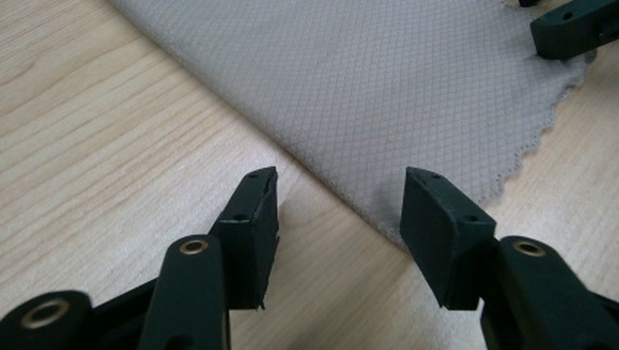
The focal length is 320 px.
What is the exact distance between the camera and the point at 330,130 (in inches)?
4.29

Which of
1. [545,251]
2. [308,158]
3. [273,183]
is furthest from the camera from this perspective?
[308,158]

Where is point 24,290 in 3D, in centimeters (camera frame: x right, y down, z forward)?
(-9.2, 3.7, 10.1)

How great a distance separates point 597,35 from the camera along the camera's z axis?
12.0cm

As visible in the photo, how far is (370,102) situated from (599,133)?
0.096 metres

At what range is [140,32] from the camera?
14.6 cm

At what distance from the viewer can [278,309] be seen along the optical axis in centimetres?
10.0

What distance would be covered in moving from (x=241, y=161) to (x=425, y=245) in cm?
7.2

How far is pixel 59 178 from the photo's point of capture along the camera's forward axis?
11.7 cm

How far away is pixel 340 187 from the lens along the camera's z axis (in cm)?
10.5

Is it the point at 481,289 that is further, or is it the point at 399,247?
the point at 399,247

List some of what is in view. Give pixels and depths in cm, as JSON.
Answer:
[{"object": "cloth", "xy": [365, 86], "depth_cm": 12.0}]

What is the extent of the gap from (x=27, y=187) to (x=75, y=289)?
0.045 meters

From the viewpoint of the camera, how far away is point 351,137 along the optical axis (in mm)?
107

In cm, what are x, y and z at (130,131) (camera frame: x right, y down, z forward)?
(-7.1, -1.7, 12.5)

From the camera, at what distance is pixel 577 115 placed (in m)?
0.130

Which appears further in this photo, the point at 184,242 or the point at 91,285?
the point at 91,285

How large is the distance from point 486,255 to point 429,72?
83mm
